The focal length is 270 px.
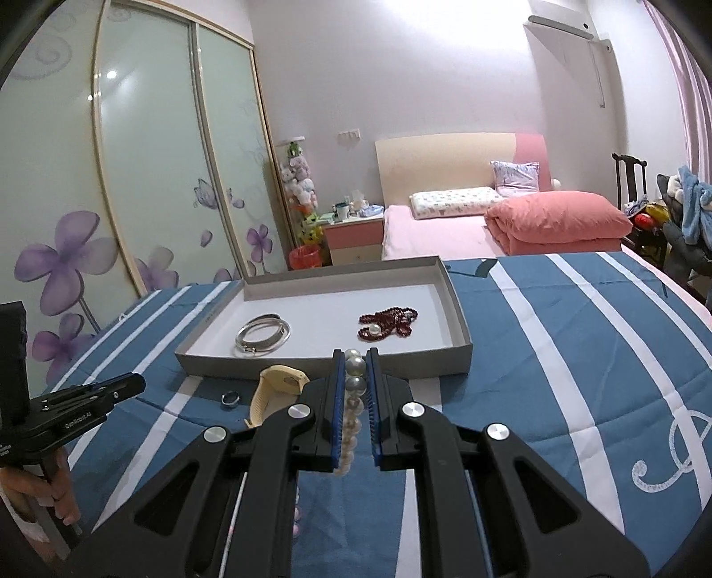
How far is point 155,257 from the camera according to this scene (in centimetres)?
101.1

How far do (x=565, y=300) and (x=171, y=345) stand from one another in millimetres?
579

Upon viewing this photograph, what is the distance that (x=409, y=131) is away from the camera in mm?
1932

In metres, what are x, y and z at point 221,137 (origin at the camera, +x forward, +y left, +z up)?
(1.451, 0.883, 0.994)

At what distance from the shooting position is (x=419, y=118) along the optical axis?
186.3 cm

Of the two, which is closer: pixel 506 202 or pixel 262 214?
pixel 506 202

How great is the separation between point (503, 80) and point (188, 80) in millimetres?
2359

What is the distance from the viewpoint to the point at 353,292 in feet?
1.337

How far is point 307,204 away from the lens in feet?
7.018

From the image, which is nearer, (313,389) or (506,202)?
(313,389)

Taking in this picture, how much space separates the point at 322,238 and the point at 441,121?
1.404m

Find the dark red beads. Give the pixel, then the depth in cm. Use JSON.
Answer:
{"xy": [387, 323], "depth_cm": 31.5}

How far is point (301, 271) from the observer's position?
434mm

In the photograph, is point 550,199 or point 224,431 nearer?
point 224,431

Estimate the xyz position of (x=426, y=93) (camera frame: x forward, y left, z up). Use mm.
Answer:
(1754, -567, 1573)

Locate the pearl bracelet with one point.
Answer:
(354, 369)

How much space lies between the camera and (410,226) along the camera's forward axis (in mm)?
1688

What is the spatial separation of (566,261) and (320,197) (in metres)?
2.164

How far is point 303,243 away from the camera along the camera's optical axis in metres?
2.306
